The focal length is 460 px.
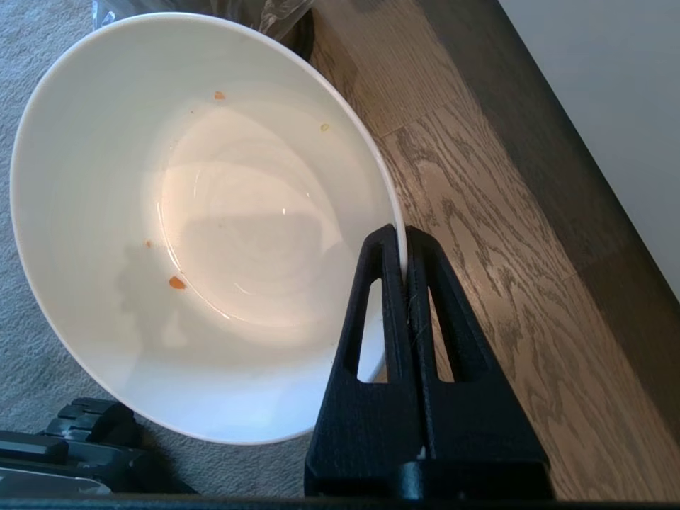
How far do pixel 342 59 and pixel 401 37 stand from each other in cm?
9.5

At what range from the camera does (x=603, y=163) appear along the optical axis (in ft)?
1.744

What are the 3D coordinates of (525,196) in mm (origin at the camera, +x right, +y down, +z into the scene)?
(269, -85, 651)

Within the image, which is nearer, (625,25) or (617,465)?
(625,25)

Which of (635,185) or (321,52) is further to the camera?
(321,52)

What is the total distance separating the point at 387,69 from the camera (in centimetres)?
67.8

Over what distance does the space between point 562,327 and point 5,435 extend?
26.41 inches

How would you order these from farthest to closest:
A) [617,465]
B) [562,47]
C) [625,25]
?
1. [617,465]
2. [562,47]
3. [625,25]

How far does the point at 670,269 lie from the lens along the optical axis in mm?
511

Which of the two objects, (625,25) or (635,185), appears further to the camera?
(635,185)

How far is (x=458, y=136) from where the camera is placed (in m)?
0.663

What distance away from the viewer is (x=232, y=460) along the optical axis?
0.632 meters

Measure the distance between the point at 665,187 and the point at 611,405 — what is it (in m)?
0.344

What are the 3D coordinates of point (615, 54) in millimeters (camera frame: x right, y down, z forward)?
(266, -194, 425)

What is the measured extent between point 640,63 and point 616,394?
45.9 centimetres

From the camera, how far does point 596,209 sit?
2.112ft

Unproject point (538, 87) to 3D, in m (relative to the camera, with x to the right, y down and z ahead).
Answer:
(0.294, -0.248, 0.661)

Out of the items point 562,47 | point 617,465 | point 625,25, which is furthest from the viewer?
point 617,465

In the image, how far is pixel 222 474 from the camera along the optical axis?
62.7 centimetres

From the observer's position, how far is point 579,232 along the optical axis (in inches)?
25.33

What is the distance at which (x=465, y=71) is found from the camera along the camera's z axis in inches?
26.36

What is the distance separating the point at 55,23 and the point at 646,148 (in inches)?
32.18

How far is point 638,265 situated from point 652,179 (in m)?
0.222
